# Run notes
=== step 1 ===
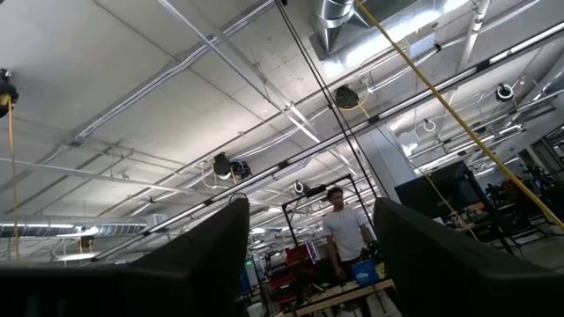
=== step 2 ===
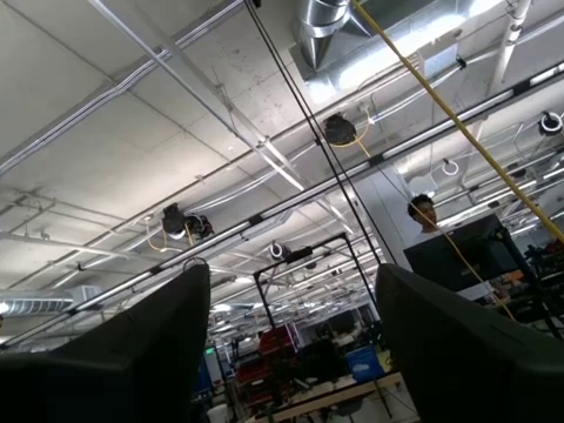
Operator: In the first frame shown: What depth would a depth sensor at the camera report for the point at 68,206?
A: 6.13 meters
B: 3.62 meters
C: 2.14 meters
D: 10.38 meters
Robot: B: 3.62 meters
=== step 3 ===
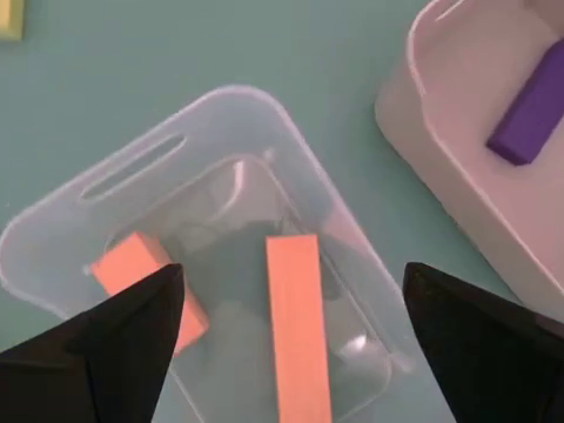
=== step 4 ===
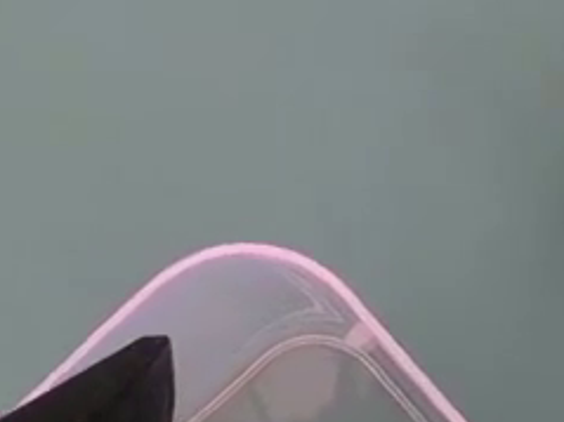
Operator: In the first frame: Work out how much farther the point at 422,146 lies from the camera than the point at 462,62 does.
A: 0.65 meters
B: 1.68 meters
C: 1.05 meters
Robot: C: 1.05 meters
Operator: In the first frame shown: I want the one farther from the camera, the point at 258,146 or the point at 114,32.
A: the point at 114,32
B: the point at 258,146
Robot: B: the point at 258,146
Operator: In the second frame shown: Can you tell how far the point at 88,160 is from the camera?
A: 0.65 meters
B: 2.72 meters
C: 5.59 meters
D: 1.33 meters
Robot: B: 2.72 meters
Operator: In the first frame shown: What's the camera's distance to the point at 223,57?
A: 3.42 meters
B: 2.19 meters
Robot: B: 2.19 meters
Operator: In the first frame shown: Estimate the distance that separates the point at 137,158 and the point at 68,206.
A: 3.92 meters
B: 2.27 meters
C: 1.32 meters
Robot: C: 1.32 meters
